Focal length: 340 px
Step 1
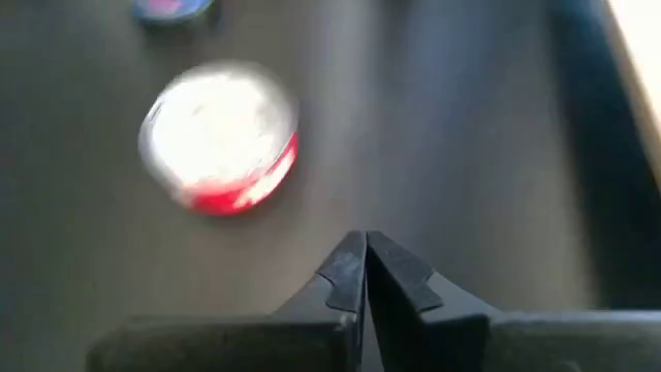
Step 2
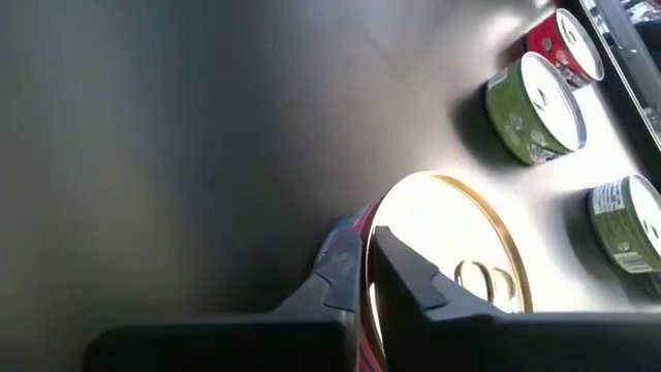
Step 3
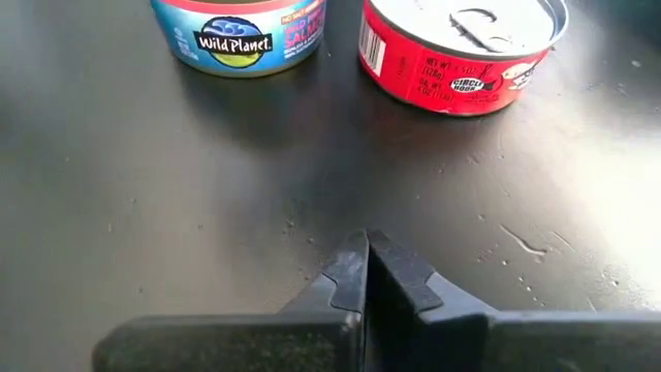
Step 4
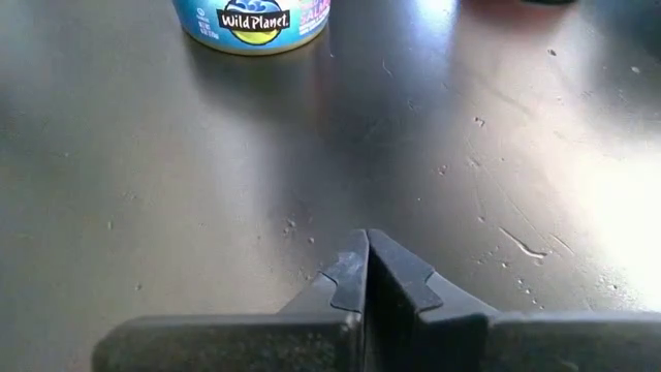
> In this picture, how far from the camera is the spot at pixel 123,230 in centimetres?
About 10.4 centimeters
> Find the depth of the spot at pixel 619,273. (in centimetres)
About 10.6 centimeters
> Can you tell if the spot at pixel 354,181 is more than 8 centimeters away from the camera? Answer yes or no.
Yes
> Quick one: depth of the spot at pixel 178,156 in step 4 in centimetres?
About 12.0 centimeters
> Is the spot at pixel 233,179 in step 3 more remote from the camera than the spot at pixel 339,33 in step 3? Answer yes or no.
No
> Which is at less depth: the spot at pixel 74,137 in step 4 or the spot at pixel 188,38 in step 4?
The spot at pixel 74,137 in step 4
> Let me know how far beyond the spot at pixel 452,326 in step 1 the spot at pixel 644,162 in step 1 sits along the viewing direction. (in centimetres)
About 19.0 centimeters
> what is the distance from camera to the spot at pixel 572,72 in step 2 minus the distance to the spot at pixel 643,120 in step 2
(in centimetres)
About -11.8 centimeters
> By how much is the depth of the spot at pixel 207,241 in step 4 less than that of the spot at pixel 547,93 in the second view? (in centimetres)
15.3 centimeters
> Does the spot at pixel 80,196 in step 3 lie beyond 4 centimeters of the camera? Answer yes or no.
Yes
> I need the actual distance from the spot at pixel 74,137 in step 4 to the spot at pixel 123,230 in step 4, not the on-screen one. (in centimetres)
About 4.7 centimeters
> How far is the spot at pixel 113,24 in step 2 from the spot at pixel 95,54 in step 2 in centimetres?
About 1.4 centimeters
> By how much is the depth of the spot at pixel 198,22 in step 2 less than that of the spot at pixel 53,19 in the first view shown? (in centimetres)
13.8 centimeters
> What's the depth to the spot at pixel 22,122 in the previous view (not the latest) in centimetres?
About 12.5 centimeters
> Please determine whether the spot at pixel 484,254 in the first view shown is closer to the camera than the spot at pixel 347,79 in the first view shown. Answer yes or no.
Yes
